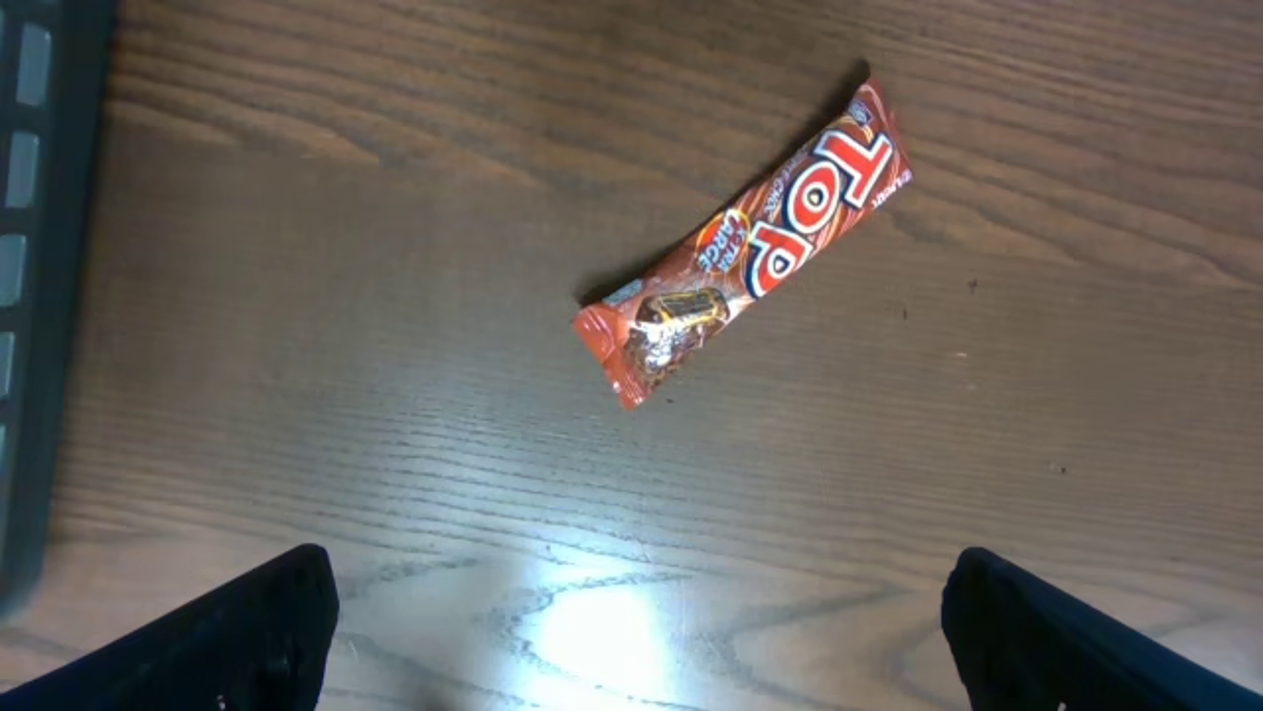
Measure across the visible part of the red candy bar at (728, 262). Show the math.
Physical size: about 16.7 cm
Opposite edges: (603, 363), (894, 130)
Size in the image = sqrt((894 - 603)^2 + (363 - 130)^2) = 373 px
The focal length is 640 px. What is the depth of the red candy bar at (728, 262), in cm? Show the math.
Distance = focal length * physical size / size in the image = 640 * 16.7 / 373 = 28.7 cm
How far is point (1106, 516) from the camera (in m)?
0.346
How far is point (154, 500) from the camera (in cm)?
29.6
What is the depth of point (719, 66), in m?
0.293
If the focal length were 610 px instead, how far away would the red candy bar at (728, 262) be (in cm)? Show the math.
Distance = focal length * physical size / size in the image = 610 * 16.7 / 373 = 27.3 cm
